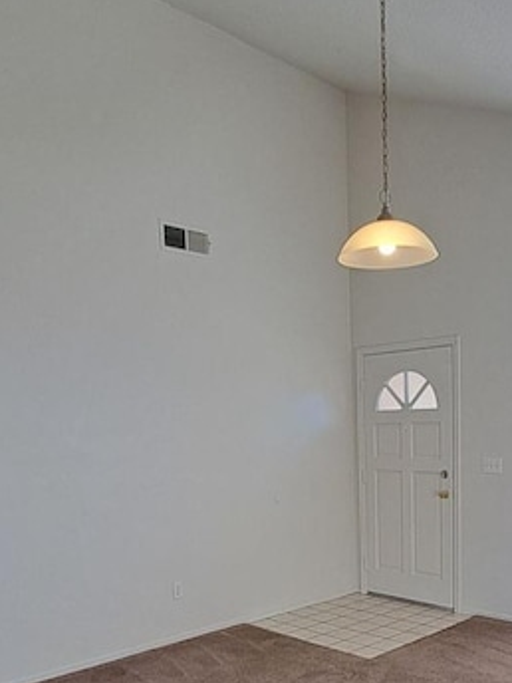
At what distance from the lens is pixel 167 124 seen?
5.34 meters

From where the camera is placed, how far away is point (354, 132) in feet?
21.2

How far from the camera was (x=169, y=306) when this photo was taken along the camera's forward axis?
518cm

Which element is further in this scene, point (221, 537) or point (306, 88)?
point (306, 88)

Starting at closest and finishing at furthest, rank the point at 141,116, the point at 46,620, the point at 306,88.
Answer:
the point at 46,620
the point at 141,116
the point at 306,88

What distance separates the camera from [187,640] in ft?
16.0

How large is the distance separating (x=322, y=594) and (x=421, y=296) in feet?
8.81

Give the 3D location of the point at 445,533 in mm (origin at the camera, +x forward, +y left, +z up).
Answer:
(5306, -1542, -1563)

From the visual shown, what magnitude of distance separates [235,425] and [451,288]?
1.99 metres

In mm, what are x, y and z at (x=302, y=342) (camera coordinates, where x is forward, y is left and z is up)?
(5950, -427, -55)

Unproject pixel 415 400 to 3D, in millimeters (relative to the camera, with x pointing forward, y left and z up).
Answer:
(5677, -1346, -505)

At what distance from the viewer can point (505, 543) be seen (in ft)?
15.9

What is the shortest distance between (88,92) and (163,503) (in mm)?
2640

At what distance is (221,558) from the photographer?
17.1 ft

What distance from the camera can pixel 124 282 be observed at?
499 centimetres

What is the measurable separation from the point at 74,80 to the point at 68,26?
29 centimetres

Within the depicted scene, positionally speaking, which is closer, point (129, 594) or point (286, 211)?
point (129, 594)

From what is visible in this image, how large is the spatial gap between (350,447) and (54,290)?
2.81 metres

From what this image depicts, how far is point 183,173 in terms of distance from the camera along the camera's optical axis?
5.39 meters

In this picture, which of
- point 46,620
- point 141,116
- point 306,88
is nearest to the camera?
point 46,620

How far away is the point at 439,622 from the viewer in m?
4.88

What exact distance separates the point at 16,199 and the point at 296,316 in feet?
7.24

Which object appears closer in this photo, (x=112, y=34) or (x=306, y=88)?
(x=112, y=34)
